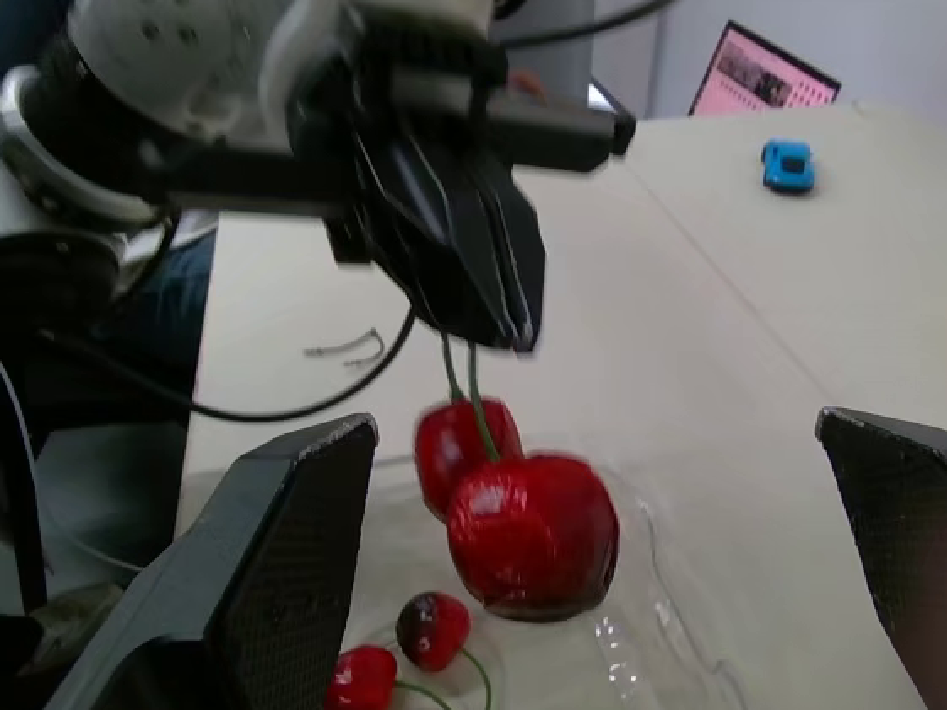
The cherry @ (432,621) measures 3.1 centimetres across.
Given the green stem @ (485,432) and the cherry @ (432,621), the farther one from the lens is the cherry.
